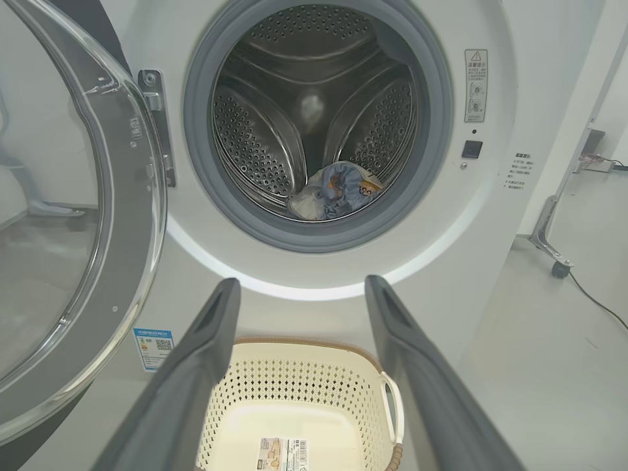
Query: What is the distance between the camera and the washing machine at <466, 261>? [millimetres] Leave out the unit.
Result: 460
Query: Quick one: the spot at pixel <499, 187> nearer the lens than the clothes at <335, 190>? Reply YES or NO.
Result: YES
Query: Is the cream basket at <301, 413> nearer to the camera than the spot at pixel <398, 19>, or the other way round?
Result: spot at pixel <398, 19>
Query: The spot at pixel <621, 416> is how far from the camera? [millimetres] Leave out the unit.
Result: 605
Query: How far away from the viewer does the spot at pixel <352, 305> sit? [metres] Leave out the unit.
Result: 0.489
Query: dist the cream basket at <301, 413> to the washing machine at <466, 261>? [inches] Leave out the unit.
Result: 14.4
